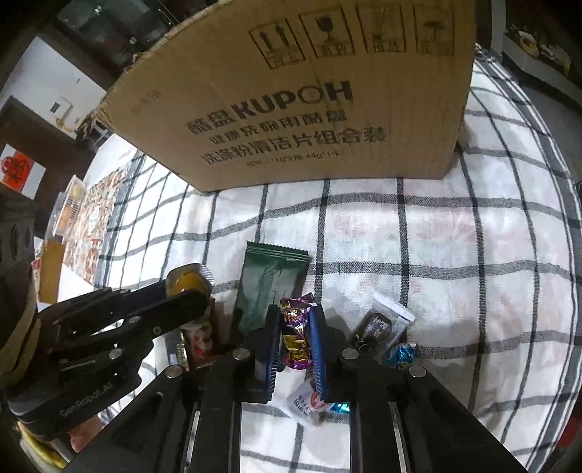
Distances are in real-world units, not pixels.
The distance separating the point at 155,91 and the point at 466,320 is roughly twenty-four centimetres.
The camera sees the point at 298,282 at a depth of sixteen centimetres.
Of the point at 136,89 and the point at 428,355, the lower depth value goes to the point at 136,89.
In the real scene, the point at 392,186 and the point at 298,282 are separated by ten centimetres, point to point.
Straight-line distance, the point at 130,189 to the point at 136,89: thirty-three centimetres.
In camera coordinates, the point at 155,91 has a depth of eight centimetres.
Measured from the camera, the point at 392,186 is fifteen centimetres away.
The point at 130,189 lies at roughly thirty-three centimetres from the camera.
